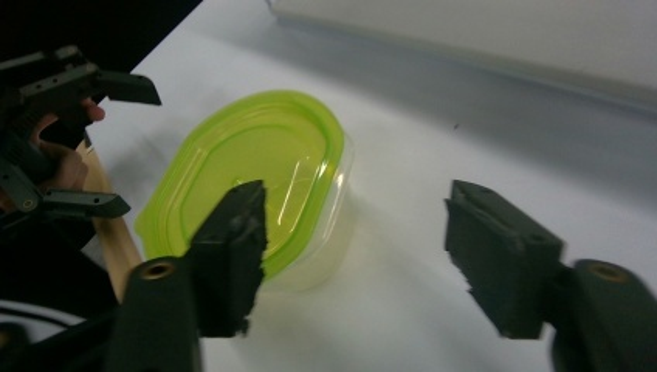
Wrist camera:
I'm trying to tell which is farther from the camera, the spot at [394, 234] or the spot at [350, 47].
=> The spot at [350, 47] sits farther back.
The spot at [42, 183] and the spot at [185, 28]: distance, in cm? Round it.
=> About 28 centimetres apart.
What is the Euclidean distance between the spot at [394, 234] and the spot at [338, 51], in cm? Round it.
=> Roughly 16 centimetres.
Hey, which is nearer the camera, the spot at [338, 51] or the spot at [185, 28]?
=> the spot at [338, 51]
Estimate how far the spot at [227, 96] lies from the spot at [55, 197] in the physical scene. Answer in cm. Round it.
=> Around 16 centimetres, point to point.
